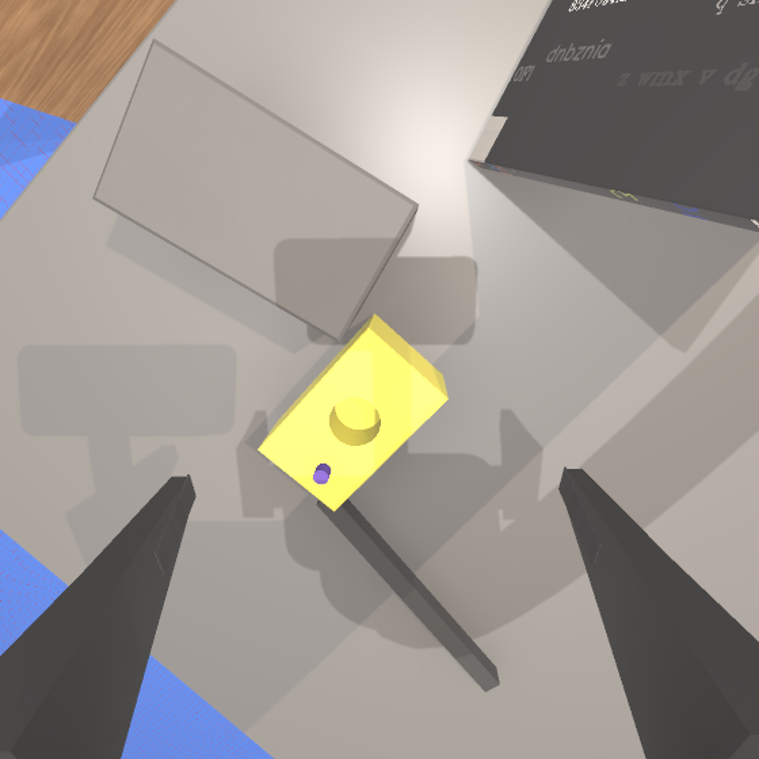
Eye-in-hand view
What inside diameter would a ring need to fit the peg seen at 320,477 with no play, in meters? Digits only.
0.006
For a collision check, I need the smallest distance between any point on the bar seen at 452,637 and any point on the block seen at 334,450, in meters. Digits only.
0.007
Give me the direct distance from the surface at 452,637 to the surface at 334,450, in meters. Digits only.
0.130
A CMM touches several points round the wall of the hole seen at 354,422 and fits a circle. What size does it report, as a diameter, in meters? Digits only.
0.021
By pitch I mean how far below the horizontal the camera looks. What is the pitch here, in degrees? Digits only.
73
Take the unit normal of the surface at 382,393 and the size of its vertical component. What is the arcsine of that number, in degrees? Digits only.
90
